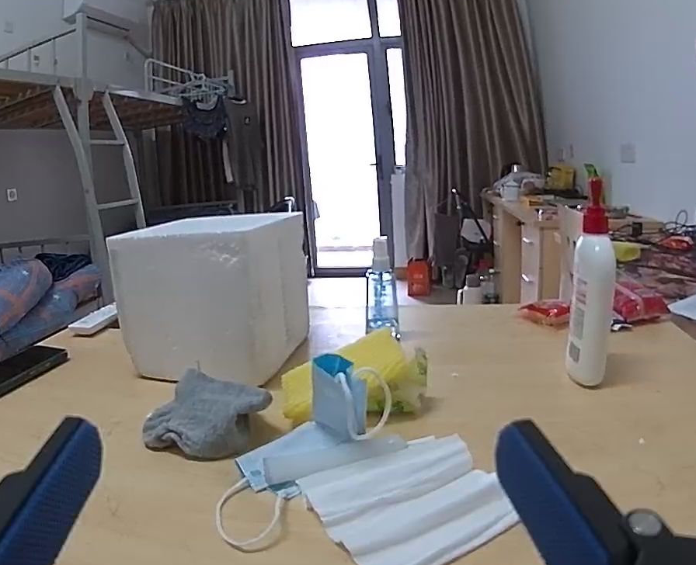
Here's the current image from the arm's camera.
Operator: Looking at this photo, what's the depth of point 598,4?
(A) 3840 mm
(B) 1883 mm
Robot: B
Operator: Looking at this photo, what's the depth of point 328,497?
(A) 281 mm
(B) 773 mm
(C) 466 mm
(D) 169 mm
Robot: A
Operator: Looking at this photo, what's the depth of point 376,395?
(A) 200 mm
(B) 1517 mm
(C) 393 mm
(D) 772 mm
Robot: C
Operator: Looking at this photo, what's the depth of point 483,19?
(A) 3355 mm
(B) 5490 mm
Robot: A
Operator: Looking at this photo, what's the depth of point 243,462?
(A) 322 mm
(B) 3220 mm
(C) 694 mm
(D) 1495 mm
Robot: A
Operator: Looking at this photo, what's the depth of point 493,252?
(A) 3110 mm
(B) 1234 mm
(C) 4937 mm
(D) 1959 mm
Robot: A
